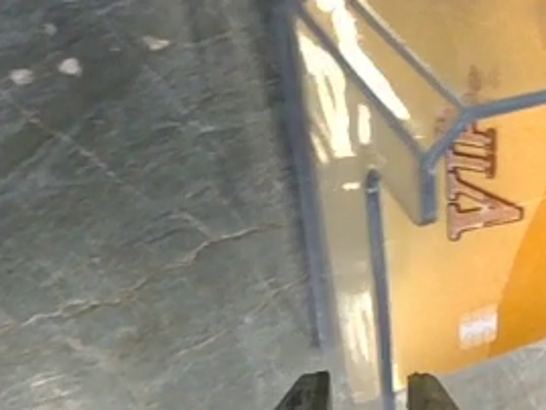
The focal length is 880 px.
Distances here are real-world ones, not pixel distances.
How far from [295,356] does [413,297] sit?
3.0 cm

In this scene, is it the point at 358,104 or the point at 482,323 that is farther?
the point at 482,323

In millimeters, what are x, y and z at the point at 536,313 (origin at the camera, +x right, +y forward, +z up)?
(58, 186, -24)

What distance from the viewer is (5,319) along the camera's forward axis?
16.1 cm

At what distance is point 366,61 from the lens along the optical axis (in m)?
0.151

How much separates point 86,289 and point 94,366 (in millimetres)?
18

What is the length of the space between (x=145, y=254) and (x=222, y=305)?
0.065 feet

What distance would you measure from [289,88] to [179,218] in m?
0.030

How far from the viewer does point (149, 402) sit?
181mm

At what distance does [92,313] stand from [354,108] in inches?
2.40

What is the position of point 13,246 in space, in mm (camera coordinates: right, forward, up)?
(-43, 155, -7)

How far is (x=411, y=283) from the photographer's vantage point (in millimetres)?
172

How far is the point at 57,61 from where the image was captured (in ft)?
0.461

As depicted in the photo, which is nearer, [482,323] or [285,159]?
[285,159]

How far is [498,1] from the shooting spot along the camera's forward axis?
15.2 centimetres

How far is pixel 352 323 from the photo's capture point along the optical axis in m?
0.182

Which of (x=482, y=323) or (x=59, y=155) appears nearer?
(x=59, y=155)

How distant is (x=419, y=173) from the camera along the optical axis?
0.521 feet

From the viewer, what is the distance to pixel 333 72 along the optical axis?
152mm

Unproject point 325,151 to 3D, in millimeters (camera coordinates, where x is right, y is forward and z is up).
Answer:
(10, 160, 9)
